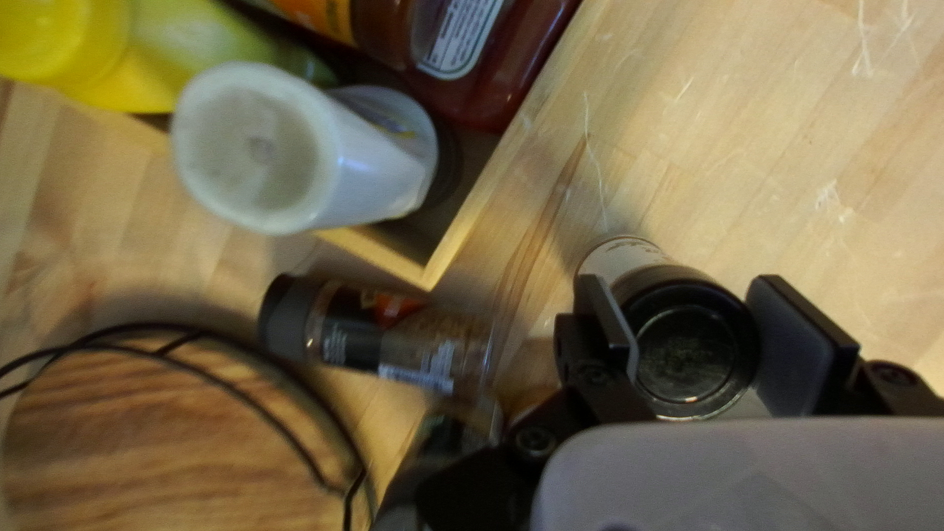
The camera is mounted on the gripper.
| width of the spice bottle located at <336, 323> in scene | 39 millimetres |
| object length the spice bottle located at <336, 323> | 112 millimetres |
| depth at the spice bottle located at <336, 323> | 245 millimetres |
